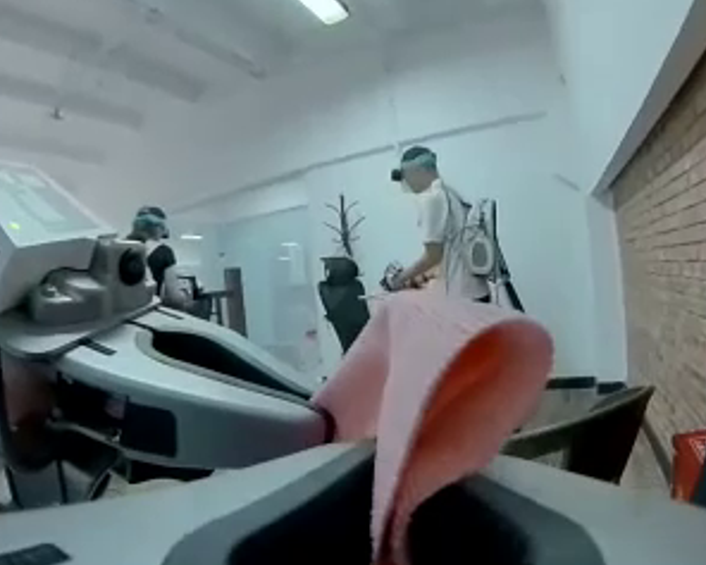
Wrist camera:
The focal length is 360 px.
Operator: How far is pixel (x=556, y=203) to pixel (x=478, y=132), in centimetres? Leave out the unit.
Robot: 91.4
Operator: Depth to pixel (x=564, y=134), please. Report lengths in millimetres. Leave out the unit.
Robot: 2457
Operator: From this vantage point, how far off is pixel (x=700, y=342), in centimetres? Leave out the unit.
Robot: 92.6
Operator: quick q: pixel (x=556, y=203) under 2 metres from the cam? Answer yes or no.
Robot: No
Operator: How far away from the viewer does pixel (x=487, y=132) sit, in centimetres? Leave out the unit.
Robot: 276.3
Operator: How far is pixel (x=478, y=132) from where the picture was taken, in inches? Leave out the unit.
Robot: 110.4
